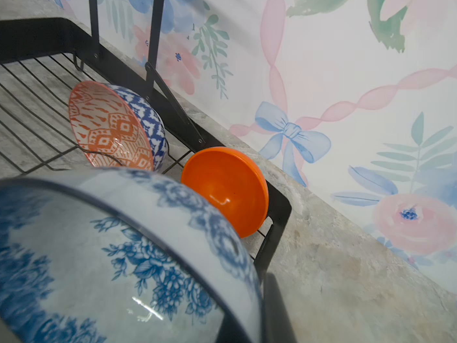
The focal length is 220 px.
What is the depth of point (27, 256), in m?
0.096
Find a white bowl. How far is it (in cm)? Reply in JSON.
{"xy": [88, 289], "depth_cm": 11.5}
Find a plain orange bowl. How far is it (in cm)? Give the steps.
Pixel: (222, 174)
Opposite edges: (196, 153), (266, 216)
Apparent size = sqrt((266 - 196)^2 + (216 - 153)^2) = 94 px
Real size ≈ 10.4 cm
Depth = focal length * real size / apparent size = 220 * 10.4 / 94 = 24.3 cm
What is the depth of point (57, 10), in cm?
40.7
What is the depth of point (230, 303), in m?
0.062
